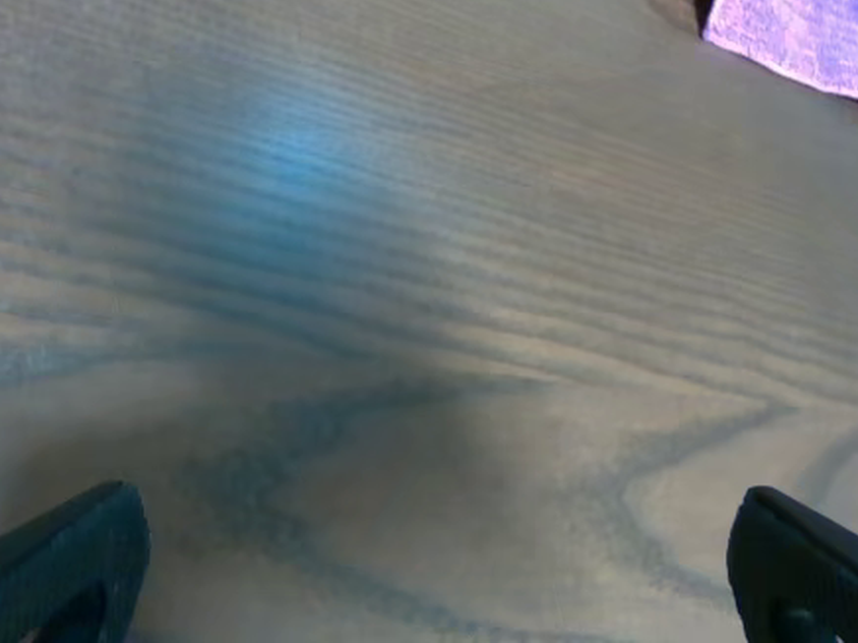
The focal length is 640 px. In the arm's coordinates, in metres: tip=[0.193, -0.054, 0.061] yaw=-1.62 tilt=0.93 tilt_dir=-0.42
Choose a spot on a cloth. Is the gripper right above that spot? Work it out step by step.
Cloth: pixel (841, 10)
Where the gripper would land: (293, 529)
Offset right in the picture ≈ 0.276 m
Offset up in the picture ≈ 0.272 m
Picture right, in the arm's axes = (cos(yaw), sin(yaw)) = (cos(-1.62), sin(-1.62)) = (-0.049, -0.999)
Picture up, in the arm's axes = (-sin(yaw), cos(yaw)) = (0.999, -0.049)
Move = offset right · picture right + offset up · picture up = 0.276 · (-0.049, -0.999) + 0.272 · (0.999, -0.049) = (0.258, -0.289) m
Target = tip + move = (0.193, -0.054) + (0.258, -0.289) = (0.451, -0.343) m
Length of the move = √(0.258² + (-0.289)²) = 0.387 m
Lined up (within 0.02 m)? 0.387 ≥ 0.02, so no
